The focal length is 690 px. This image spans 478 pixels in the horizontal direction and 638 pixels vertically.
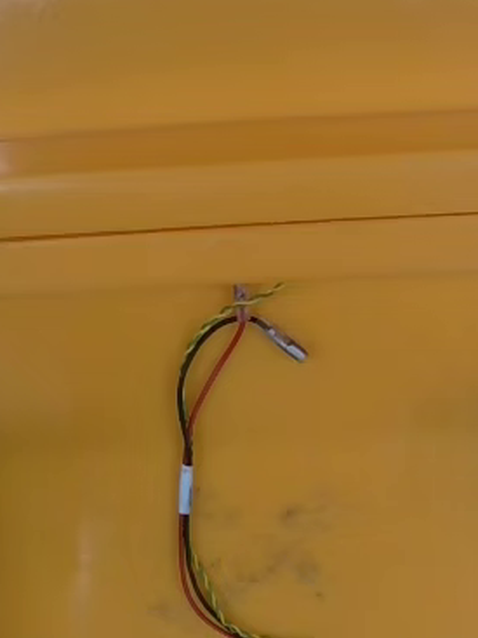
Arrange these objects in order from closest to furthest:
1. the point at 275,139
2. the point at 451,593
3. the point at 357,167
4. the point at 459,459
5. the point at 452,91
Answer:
the point at 357,167
the point at 275,139
the point at 452,91
the point at 459,459
the point at 451,593

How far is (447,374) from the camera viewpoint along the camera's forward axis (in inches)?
9.80

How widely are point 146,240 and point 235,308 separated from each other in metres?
0.076

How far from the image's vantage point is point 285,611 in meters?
0.287

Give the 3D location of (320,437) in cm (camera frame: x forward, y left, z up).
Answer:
(25.9, -3.1, -4.5)

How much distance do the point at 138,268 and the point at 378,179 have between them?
2.47 inches

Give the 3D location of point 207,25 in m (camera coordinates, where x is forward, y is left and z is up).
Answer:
(0.212, 0.010, 0.091)

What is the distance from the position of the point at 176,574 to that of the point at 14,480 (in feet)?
0.251

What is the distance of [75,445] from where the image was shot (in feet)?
0.867

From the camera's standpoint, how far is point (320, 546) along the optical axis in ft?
0.904

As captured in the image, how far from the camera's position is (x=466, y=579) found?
10.98 inches

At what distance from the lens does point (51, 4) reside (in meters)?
0.212

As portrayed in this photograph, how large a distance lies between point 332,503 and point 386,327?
0.075 m

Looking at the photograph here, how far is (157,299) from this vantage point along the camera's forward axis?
0.799 feet

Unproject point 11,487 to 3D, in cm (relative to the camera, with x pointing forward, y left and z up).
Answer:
(27.2, 9.1, -6.7)

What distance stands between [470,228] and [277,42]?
0.091 meters

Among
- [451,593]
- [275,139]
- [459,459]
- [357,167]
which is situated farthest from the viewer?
[451,593]

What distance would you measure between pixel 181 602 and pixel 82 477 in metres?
0.071

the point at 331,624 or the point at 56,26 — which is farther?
the point at 331,624

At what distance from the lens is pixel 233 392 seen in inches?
10.00

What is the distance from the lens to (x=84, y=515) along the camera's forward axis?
10.83 inches

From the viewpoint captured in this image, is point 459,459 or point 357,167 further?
point 459,459

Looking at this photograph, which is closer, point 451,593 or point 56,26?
point 56,26
